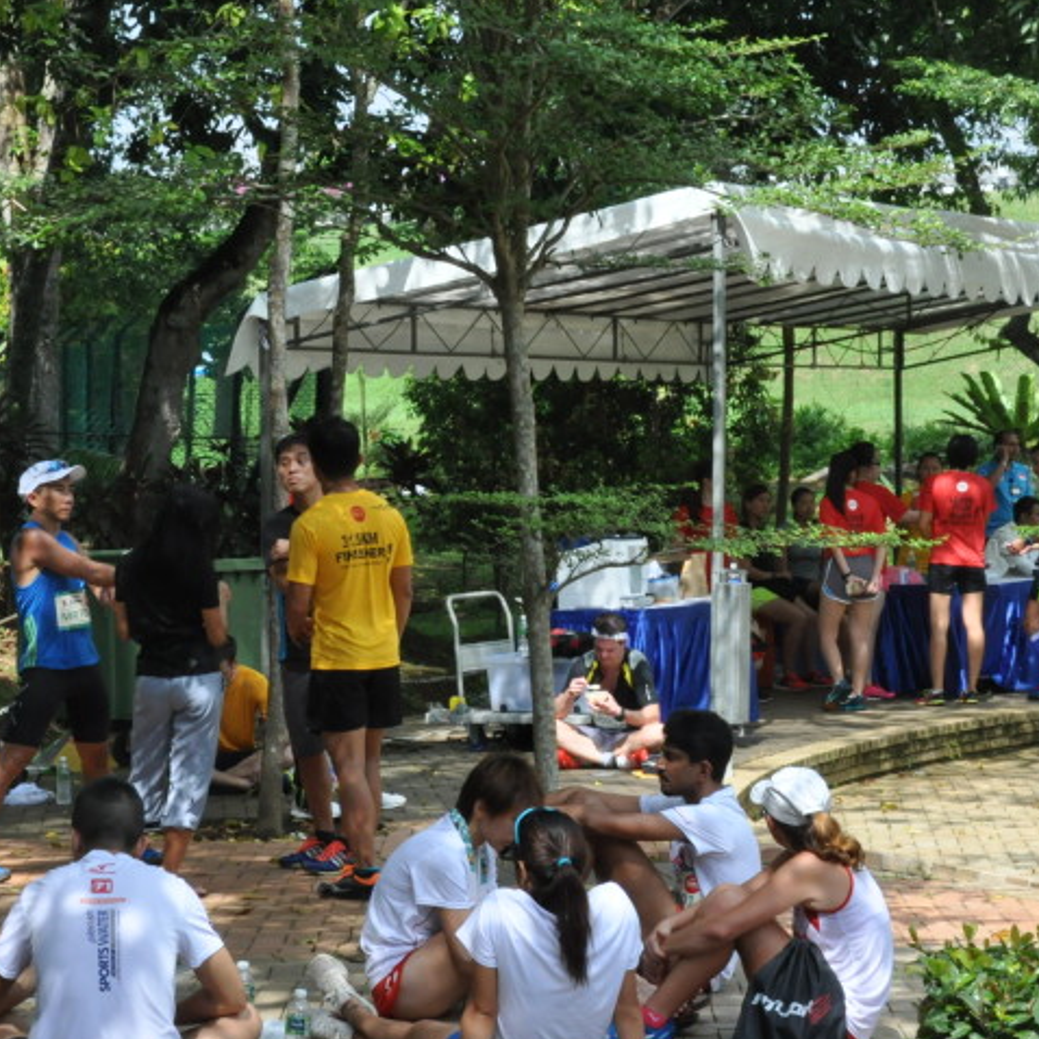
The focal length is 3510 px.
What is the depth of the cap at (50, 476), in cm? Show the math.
Edges: (16, 490), (84, 467)
Physical span ≈ 26.7 cm
Apparent span = √((84 - 16)² + (490 - 467)²) = 72 px
Distance = focal length · physical span / apparent span = 3510 · 26.7 / 72 = 1301.6 cm
